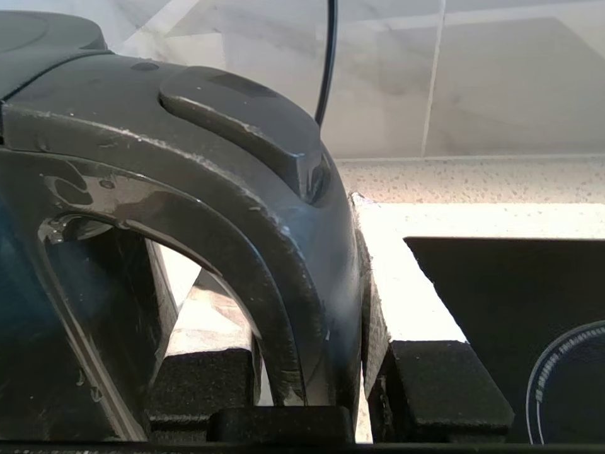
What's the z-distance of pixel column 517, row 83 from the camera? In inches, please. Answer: Approx. 14 inches.
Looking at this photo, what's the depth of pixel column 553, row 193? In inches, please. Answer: Approx. 15 inches.
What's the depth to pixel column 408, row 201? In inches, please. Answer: Approx. 16 inches.
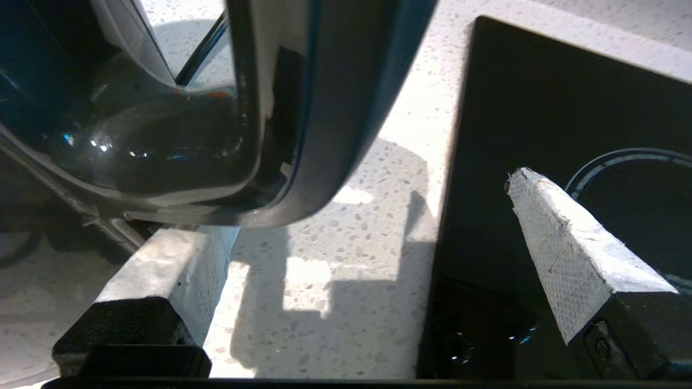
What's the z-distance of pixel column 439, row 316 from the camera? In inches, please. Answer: Approx. 6 inches.
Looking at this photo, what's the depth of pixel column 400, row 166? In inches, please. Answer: Approx. 8 inches.
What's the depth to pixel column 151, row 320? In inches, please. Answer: Approx. 3 inches.
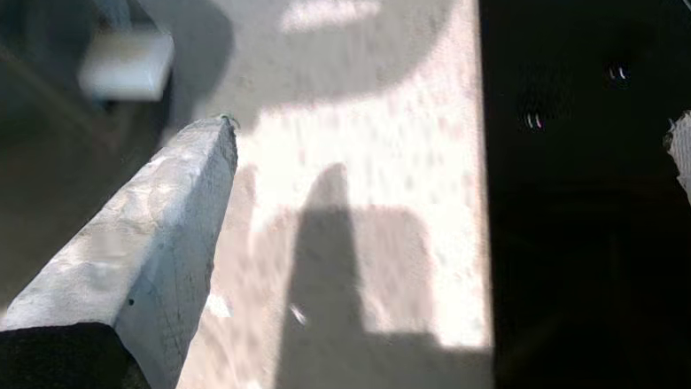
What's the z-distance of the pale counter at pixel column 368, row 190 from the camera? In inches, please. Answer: Approx. 7 inches.
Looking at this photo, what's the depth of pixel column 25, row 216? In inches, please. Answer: Approx. 6 inches.
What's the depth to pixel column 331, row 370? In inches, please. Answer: Approx. 6 inches.
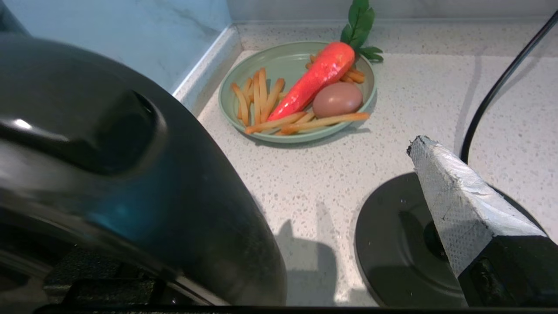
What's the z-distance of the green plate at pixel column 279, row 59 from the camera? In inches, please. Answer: Approx. 16 inches.
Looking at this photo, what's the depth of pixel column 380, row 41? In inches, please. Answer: Approx. 15 inches.
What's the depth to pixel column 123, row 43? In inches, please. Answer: Approx. 11 inches.
